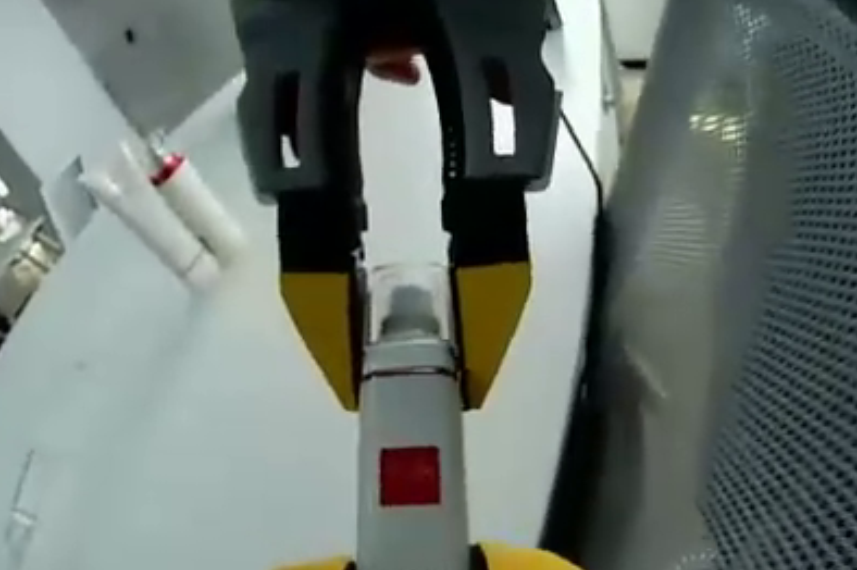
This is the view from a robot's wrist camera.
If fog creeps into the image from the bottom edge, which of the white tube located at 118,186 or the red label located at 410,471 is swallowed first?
the red label
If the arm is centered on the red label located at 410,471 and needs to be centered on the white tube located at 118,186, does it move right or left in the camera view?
left
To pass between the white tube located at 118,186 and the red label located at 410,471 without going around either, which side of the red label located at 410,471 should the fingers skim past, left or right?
left
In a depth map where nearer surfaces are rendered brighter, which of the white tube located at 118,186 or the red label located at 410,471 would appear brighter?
the red label
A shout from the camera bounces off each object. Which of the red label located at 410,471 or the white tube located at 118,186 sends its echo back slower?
the white tube
